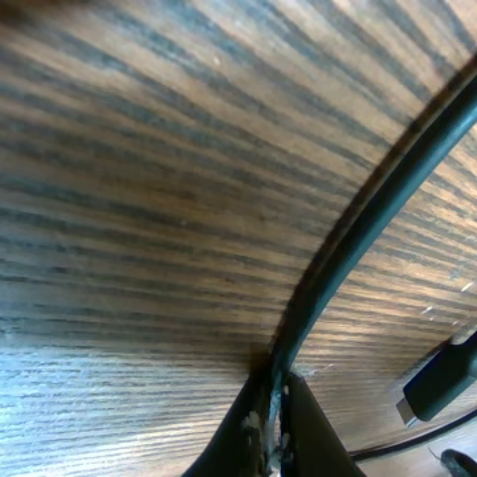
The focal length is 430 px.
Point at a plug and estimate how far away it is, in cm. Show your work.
Pixel: (447, 375)
Endpoints: (430, 360), (462, 391)
Size in the image = √((462 - 430)² + (391 - 360)²) = 45 px
True size ≈ 1.2 cm
Depth = focal length · true size / size in the image = 430 · 1.2 / 45 = 11.5 cm
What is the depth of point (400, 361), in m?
0.125
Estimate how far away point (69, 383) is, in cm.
7.0
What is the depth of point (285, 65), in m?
0.044
